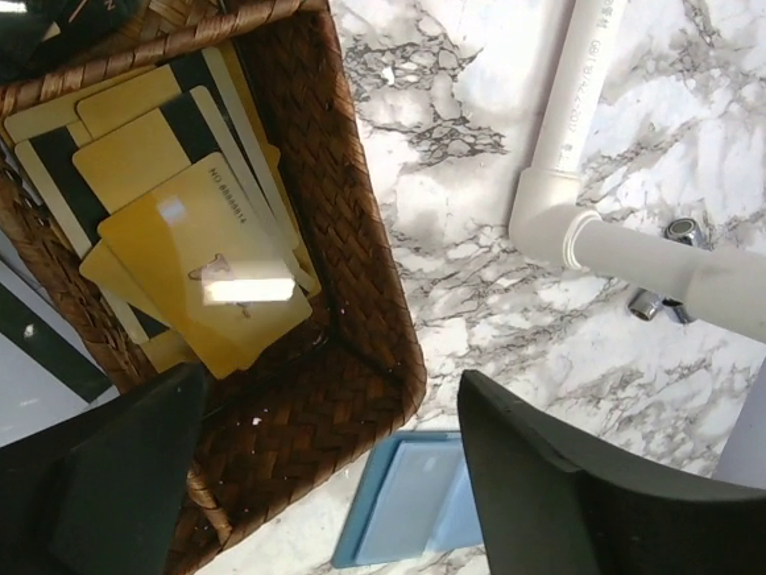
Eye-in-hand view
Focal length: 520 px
Lateral offset, tool tip to the gold credit card at (190, 235)?
Answer: For the gold credit card at (190, 235): 2.2 in left.
i need the depth for the gold credit card at (190, 235)
Answer: I'd estimate 8.0 in.
